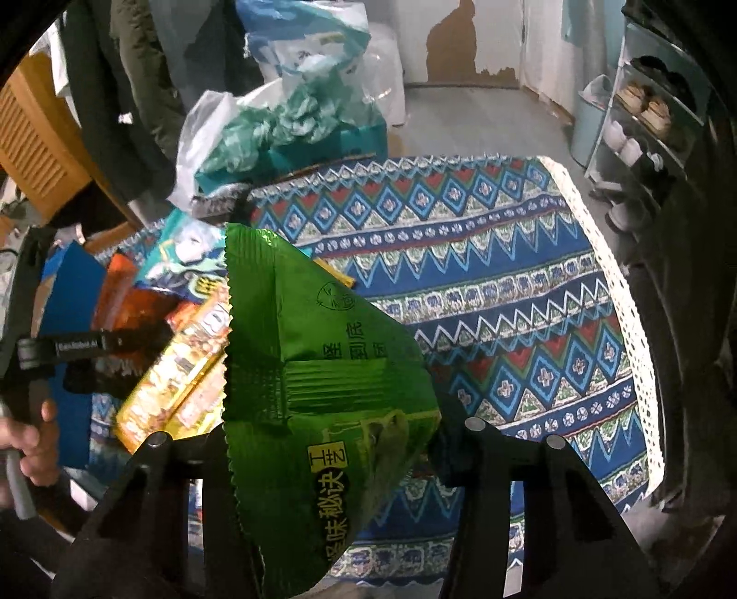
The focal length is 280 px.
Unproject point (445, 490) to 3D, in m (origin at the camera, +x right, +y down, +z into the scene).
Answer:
(0.064, 0.140, 0.164)

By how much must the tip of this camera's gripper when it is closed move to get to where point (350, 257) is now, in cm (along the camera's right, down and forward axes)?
(-0.7, -7.6, 15.2)

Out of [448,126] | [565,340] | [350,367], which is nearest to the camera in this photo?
[350,367]

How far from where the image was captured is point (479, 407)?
0.643 ft

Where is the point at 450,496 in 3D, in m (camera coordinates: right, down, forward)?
(0.068, 0.143, 0.160)

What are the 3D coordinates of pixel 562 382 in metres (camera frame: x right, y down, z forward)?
(0.169, 0.069, 0.181)

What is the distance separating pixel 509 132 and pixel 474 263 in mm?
1103

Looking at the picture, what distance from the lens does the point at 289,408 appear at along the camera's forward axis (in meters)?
0.060

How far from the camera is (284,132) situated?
1.222 ft

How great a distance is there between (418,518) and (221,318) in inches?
8.24

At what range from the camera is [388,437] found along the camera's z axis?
0.224 ft

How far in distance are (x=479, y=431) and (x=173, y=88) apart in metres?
0.638

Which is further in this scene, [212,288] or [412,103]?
[412,103]

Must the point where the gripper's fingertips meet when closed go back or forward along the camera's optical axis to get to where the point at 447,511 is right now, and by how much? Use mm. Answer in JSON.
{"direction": "forward", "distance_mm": 24}

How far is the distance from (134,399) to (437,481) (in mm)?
246

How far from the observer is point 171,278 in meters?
0.212

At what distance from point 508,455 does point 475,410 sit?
14.9 centimetres

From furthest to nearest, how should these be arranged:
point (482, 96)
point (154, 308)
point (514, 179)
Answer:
point (482, 96) > point (514, 179) > point (154, 308)

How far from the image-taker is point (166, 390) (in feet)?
0.578

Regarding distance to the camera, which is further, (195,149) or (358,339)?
(195,149)

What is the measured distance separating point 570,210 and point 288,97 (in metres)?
0.410

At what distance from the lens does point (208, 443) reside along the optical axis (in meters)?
0.068

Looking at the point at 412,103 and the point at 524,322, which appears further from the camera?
the point at 412,103

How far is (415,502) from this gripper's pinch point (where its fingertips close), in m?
0.122

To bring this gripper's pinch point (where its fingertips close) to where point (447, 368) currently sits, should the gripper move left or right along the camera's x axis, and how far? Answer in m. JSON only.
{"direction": "right", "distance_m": 0.072}

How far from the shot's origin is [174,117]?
0.383m

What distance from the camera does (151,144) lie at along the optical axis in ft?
1.414
